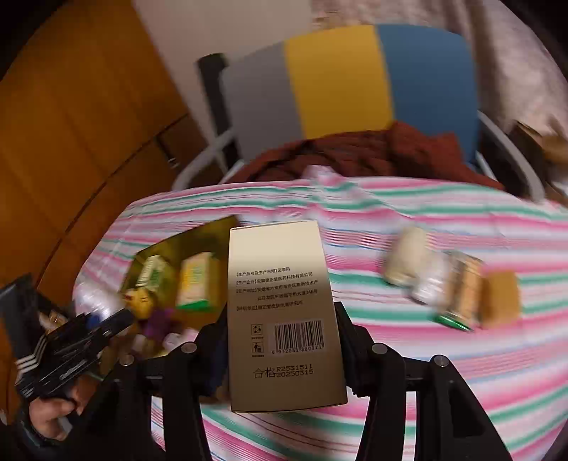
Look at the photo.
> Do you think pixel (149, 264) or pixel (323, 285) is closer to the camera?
pixel (323, 285)
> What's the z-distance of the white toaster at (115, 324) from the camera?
can't see any white toaster
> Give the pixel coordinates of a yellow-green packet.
(195, 284)
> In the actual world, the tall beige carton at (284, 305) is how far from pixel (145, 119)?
~142.2 cm
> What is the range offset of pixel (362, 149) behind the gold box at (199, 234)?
~26.2 cm
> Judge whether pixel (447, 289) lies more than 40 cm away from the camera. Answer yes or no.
no
